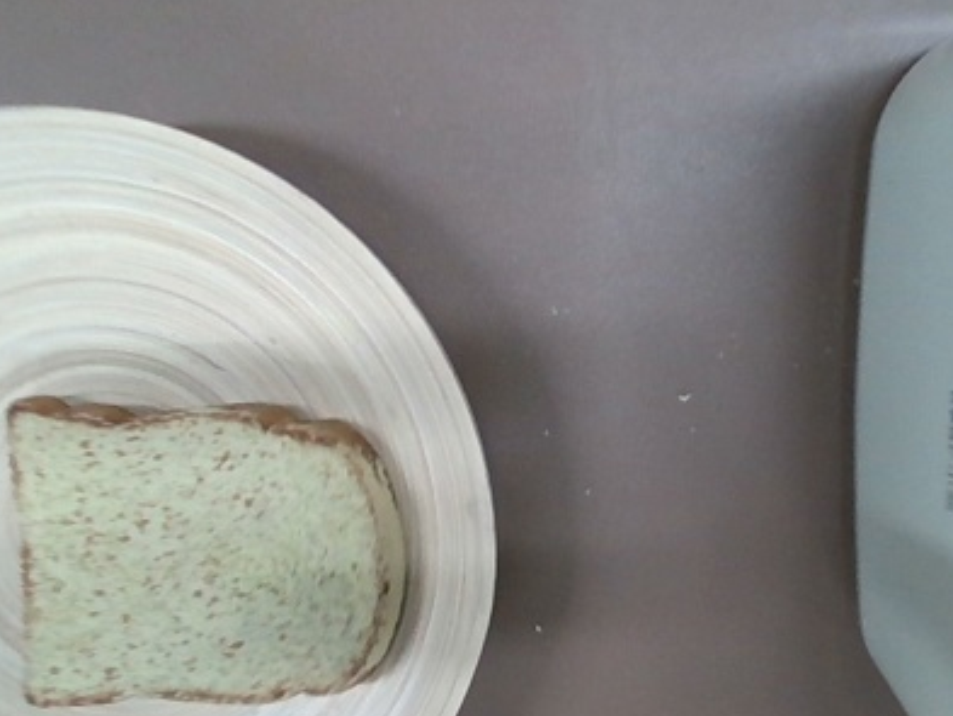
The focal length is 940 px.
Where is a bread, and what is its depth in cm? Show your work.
Pixel: (212, 554)
Opposite edges: (23, 552), (403, 543)
Size in pixels = √((403 - 23)² + (552 - 543)²) = 380 px
Physical size ≈ 14.9 cm
Depth = focal length · physical size / size in pixels = 940 · 14.9 / 380 = 36.9 cm
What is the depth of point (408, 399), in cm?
33.7
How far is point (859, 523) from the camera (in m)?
0.33
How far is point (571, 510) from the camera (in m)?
0.37
